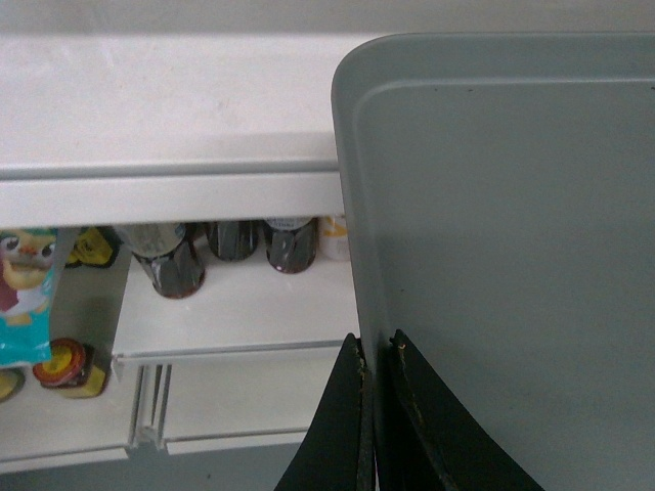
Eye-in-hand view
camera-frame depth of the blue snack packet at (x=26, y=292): The camera is 42.2 cm from the blue snack packet at (x=26, y=292).
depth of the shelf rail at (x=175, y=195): The camera is 24.4 cm from the shelf rail at (x=175, y=195).
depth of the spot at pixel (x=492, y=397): The camera is 10.0 cm from the spot at pixel (x=492, y=397).
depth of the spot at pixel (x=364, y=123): The camera is 14.6 cm from the spot at pixel (x=364, y=123).
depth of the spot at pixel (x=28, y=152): The camera is 24.1 cm from the spot at pixel (x=28, y=152).
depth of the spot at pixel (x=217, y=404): The camera is 70.8 cm from the spot at pixel (x=217, y=404).
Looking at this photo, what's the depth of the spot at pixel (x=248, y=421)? It's roughly 69.7 cm from the lens.
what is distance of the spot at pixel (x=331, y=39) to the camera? Looks like 32.5 cm.
